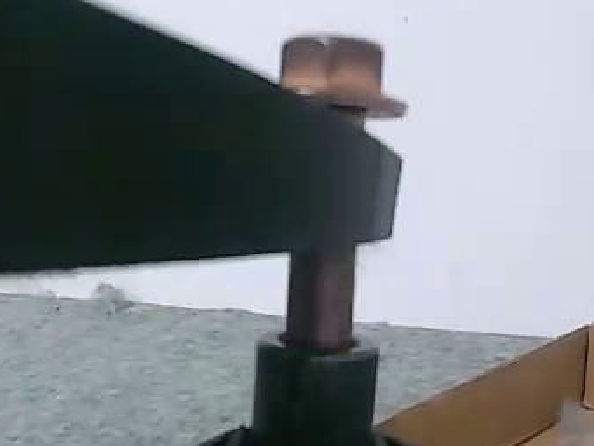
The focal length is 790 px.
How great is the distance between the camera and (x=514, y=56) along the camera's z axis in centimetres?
38.8

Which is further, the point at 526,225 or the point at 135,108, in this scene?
the point at 526,225

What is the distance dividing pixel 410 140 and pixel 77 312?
25.4 centimetres

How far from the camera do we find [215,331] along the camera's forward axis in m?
0.47

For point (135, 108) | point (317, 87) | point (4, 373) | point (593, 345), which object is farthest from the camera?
point (4, 373)

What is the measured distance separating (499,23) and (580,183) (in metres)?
0.09

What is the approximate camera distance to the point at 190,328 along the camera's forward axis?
0.48 meters

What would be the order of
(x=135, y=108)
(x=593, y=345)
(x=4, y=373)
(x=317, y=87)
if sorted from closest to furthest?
(x=135, y=108), (x=317, y=87), (x=593, y=345), (x=4, y=373)

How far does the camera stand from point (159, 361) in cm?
43.5

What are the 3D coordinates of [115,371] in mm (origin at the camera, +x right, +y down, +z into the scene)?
(-97, 80, 424)

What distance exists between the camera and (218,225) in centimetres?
7.3

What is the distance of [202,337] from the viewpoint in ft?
1.52

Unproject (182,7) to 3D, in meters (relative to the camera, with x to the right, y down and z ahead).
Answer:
(-0.065, -0.122, 0.464)

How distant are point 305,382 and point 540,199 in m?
0.32

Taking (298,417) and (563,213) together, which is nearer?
(298,417)

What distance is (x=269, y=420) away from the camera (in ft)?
0.38

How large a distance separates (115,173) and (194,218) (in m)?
0.01

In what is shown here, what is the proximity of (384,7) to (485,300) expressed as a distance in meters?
0.16

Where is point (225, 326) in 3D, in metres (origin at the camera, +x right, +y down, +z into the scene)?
(-0.043, 0.063, 0.477)

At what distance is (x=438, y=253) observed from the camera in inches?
17.08

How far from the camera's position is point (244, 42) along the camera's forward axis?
45.3cm

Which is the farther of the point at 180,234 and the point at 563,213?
the point at 563,213

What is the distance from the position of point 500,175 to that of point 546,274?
2.28 inches
